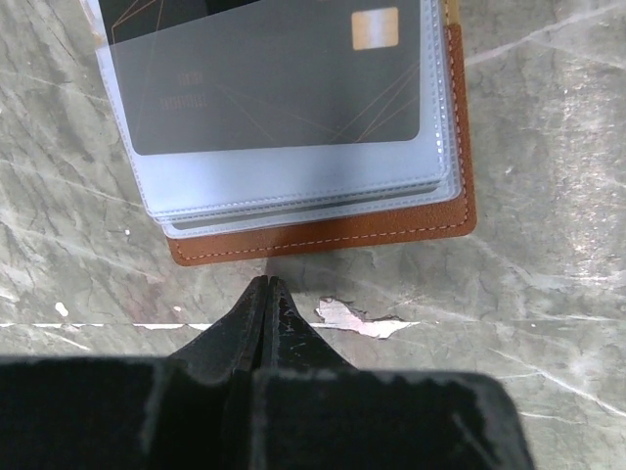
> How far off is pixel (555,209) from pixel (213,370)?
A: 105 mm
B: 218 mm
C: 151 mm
A
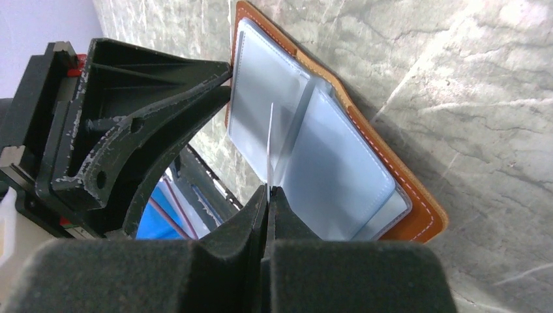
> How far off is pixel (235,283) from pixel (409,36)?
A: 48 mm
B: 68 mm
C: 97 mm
C
